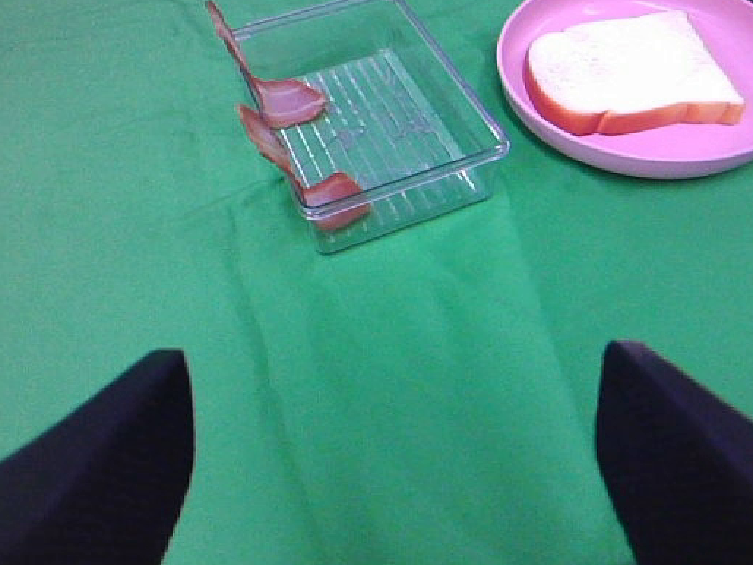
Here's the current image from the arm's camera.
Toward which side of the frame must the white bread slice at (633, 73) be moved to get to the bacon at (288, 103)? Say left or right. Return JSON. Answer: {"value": "left"}
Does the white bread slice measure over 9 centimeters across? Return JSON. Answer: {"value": true}
